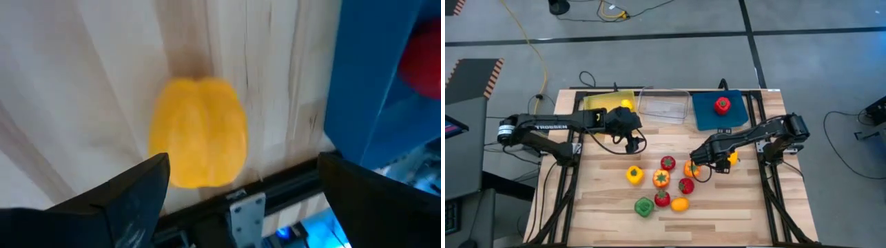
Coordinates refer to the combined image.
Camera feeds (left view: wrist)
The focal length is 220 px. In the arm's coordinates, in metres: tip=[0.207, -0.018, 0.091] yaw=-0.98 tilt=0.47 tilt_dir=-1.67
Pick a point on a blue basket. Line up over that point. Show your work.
Blue basket: at (368, 90)
Spot straight below the gripper: (208, 106)
Offset right in the image: about 0.143 m
Offset up in the image: about -0.011 m (measured in the arm's xy plane; from this camera angle, the point appears above the landing spot)
Image right, in the arm's axes = (cos(yaw), sin(yaw)) = (cos(-0.98), sin(-0.98)) = (0.557, -0.830)
Image up, in the arm's axes = (-sin(yaw), cos(yaw)) = (0.830, 0.557)
Move = offset right * image right + offset up * image up = 0.143 * (0.557, -0.830) + (-0.011) * (0.830, 0.557) = (0.071, -0.125) m
Target = tip + move = (0.207, -0.018) + (0.071, -0.125) = (0.278, -0.143) m
Distance to move = sqrt(0.071^2 + (-0.125)^2) = 0.144 m
Lined up already (within 0.02 m)? 0.144 >= 0.02, so no
